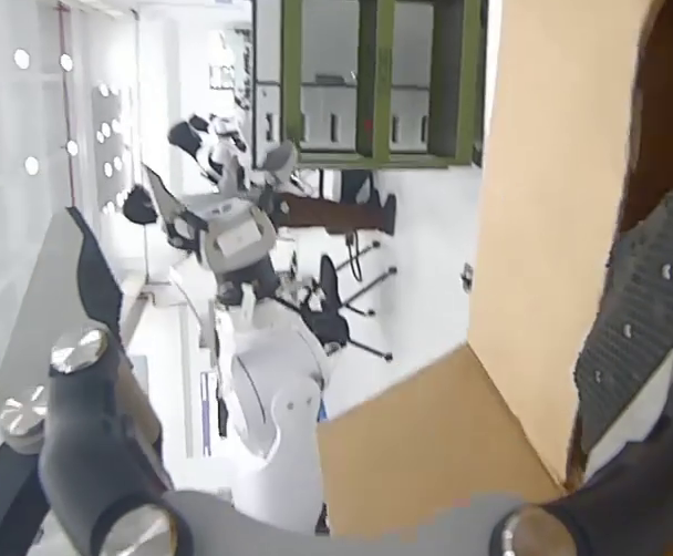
Can you tell how far point <525, 131> is from the camera?
0.246 metres
How distant is point <417, 439> from point <405, 141>?
1.797 metres
Estimate how far point <525, 131> lies from point <226, 212> in the physical scene.
0.315 metres
Give me the direct distance from point <354, 91> to point <61, 273>.
2.007 metres
Which is closer: point <61, 273>, point <405, 141>?
point <61, 273>
Is it the case that point <354, 91> is closer to the camera than point <226, 212>? Answer yes or no.
no
Tell me how far into the scene point <240, 364> sits, measured from the camera.
0.527 metres
